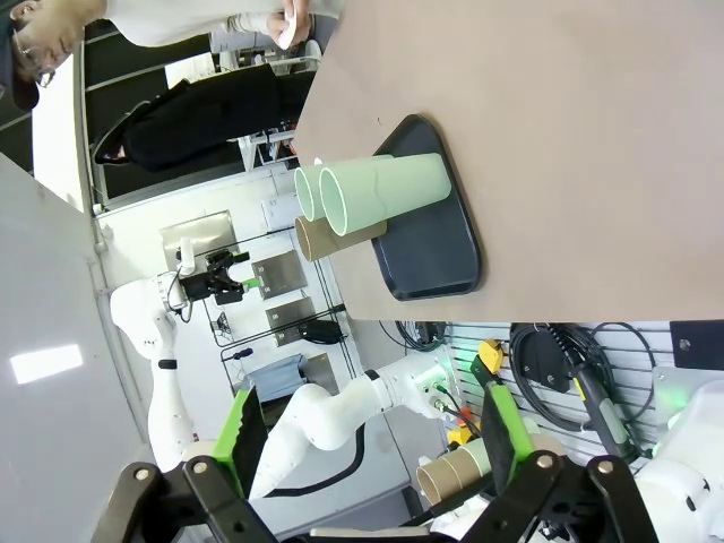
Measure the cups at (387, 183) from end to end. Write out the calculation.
Physical size: about 16.8 cm
Endpoints: (323, 205), (443, 165)
Size in pixels = sqrt((443 - 323)^2 + (205 - 165)^2) = 126 px
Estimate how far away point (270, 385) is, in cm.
384.4
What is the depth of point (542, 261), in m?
0.42
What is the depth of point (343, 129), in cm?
81.3
